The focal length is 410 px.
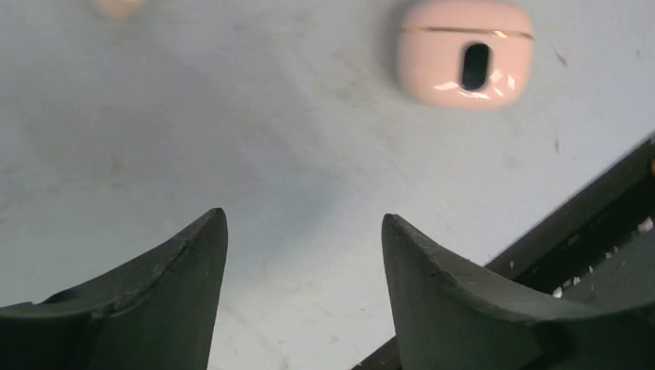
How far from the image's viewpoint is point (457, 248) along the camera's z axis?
199mm

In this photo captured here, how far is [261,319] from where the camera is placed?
196mm

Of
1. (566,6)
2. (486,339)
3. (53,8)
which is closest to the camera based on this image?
(486,339)

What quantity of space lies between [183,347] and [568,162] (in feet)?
0.608

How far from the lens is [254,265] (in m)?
0.191

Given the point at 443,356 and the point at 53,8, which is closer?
the point at 443,356

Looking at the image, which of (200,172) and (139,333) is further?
(200,172)

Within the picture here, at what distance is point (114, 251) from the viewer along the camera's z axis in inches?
7.21

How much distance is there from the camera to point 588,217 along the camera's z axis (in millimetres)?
208

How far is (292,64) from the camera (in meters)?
0.176

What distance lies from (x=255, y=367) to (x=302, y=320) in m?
0.034

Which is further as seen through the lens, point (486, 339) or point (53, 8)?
point (53, 8)

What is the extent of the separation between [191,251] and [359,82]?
10.7 centimetres

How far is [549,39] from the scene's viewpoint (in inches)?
7.28

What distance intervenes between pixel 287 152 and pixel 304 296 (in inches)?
2.74

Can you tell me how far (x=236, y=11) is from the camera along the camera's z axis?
17.0 centimetres

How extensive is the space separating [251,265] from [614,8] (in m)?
0.203

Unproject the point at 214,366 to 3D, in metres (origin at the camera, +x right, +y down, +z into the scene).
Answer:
(-0.056, 0.089, 0.198)

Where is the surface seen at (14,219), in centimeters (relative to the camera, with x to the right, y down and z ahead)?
(-14.2, 1.6, 17.6)

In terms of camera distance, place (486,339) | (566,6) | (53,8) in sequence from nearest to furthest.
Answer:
(486,339) → (53,8) → (566,6)

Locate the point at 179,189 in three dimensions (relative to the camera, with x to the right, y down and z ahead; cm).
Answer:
(-6.7, 0.2, 18.1)

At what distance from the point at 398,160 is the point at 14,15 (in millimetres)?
177

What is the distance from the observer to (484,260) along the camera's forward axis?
7.93 inches
